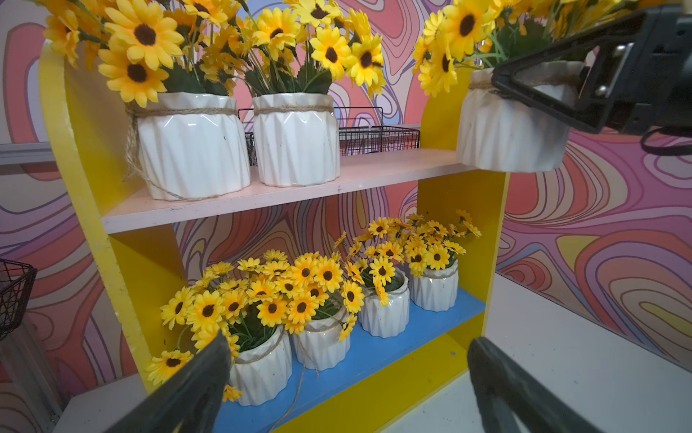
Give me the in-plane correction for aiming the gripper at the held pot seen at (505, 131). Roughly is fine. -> 13 centimeters to the right and 5 centimeters up.
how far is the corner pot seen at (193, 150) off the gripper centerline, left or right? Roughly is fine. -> 13 centimeters to the left.
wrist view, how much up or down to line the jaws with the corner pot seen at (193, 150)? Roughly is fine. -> 4 centimeters up.
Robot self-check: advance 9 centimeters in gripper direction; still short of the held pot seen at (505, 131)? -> Yep.
